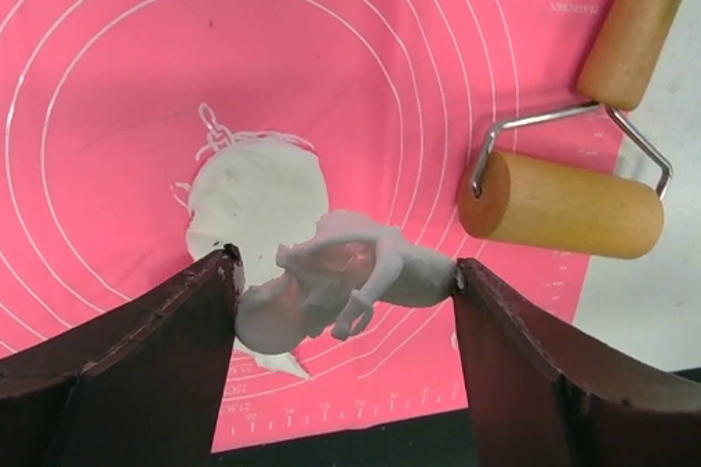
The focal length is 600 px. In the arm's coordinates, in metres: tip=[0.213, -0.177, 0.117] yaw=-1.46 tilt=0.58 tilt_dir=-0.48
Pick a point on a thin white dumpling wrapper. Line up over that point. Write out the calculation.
Thin white dumpling wrapper: pixel (257, 203)
Going straight down, the gripper lands at: (344, 267)
Error right in the image: about -0.005 m
Error up in the image: about -0.026 m (as if seen from straight overhead; perspective puts the point's pixel above the landing spot)
Image right, in the arm's axes = (cos(yaw), sin(yaw)) = (cos(-1.46), sin(-1.46)) = (0.111, -0.994)
Image up, in the arm's axes = (-sin(yaw), cos(yaw)) = (0.994, 0.111)
Move = error right * image right + error up * image up = -0.005 * (0.111, -0.994) + (-0.026) * (0.994, 0.111) = (-0.026, 0.002) m
Goal = tip + move = (0.213, -0.177) + (-0.026, 0.002) = (0.187, -0.175) m
Length of the move = sqrt((-0.026)^2 + 0.002^2) = 0.026 m
Lined up before the move (within 0.02 m)? 0.026 >= 0.02, so no
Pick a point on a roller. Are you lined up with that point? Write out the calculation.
Roller: pixel (541, 203)
Going straight down, the gripper lands at: (344, 267)
Error right in the image: about 0.109 m
Error up in the image: about -0.027 m (as if seen from straight overhead; perspective puts the point's pixel above the landing spot)
Image right, in the arm's axes = (cos(yaw), sin(yaw)) = (cos(-1.46), sin(-1.46)) = (0.111, -0.994)
Image up, in the arm's axes = (-sin(yaw), cos(yaw)) = (0.994, 0.111)
Move = error right * image right + error up * image up = 0.109 * (0.111, -0.994) + (-0.027) * (0.994, 0.111) = (-0.015, -0.111) m
Goal = tip + move = (0.213, -0.177) + (-0.015, -0.111) = (0.198, -0.288) m
Length of the move = sqrt((-0.015)^2 + (-0.111)^2) = 0.112 m
Lined up (within 0.02 m)? 0.112 >= 0.02, so no
